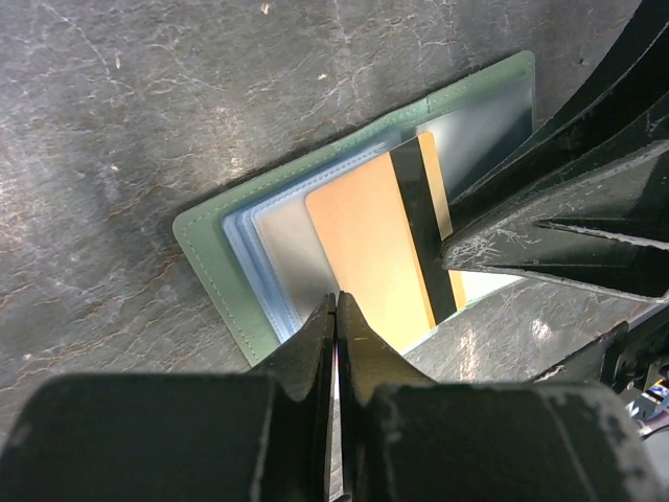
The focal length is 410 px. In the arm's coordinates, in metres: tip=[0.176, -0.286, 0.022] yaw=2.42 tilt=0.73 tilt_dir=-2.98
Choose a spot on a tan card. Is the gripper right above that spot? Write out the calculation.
Tan card: at (367, 247)
Going straight down, the gripper lands at: (317, 292)
Gap right in the image ≈ 0.015 m
Gap up in the image ≈ 0.019 m
Image right, in the arm's axes = (cos(yaw), sin(yaw)) = (cos(2.42), sin(2.42)) = (-0.751, 0.661)
Image up, in the arm's axes = (-sin(yaw), cos(yaw)) = (-0.661, -0.751)
Move = gap right · image right + gap up · image up = 0.015 · (-0.751, 0.661) + 0.019 · (-0.661, -0.751) = (-0.024, -0.004) m
Goal = tip + move = (0.176, -0.286) + (-0.024, -0.004) = (0.152, -0.290) m
Distance to move = √((-0.024)² + (-0.004)²) = 0.024 m
Lined up (within 0.02 m)? 0.024 ≥ 0.02, so no
